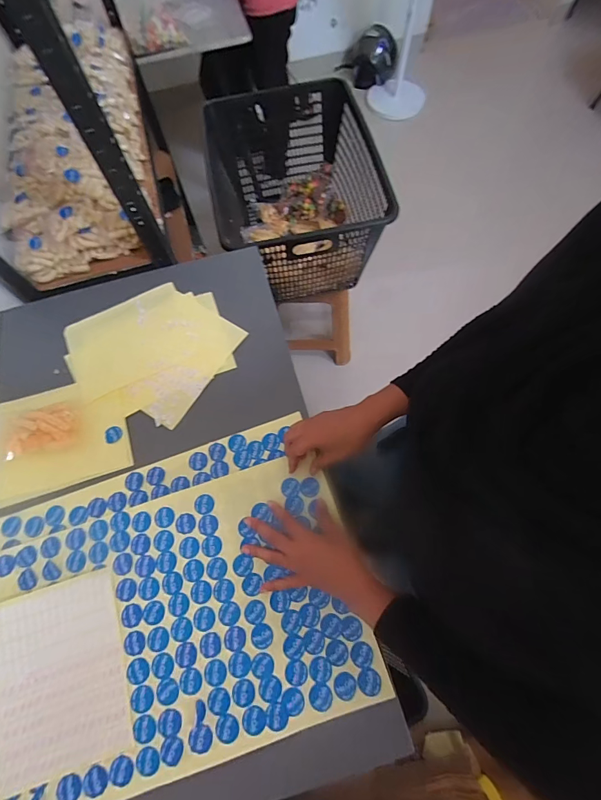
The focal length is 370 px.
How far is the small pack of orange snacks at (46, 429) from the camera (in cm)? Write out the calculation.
Edge pixels: (4, 444), (80, 426)
Physical size: about 11.9 cm
Size in pixels = sqrt((80 - 4)^2 + (444 - 426)^2) = 78 px
Depth = focal length * physical size / size in pixels = 370 * 11.9 / 78 = 56.4 cm
